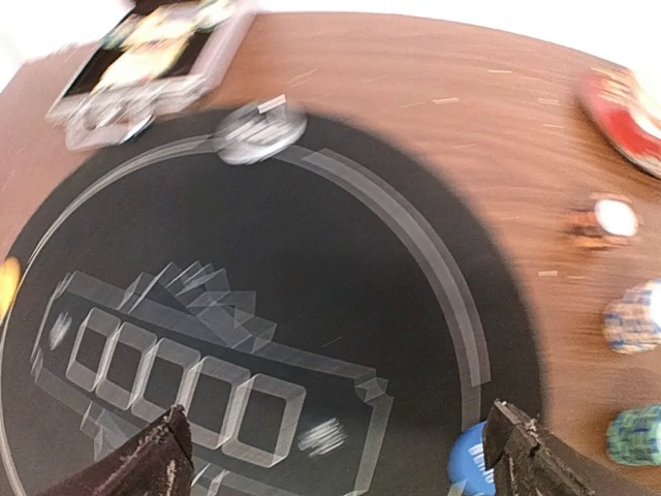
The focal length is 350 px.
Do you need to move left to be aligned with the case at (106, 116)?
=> Yes
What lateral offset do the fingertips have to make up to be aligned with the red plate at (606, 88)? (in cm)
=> 29.6 centimetres to the right
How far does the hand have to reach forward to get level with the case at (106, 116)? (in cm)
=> 25.2 centimetres
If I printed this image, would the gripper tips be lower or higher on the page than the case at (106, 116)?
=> Lower
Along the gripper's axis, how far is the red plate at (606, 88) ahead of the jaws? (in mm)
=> 262 millimetres
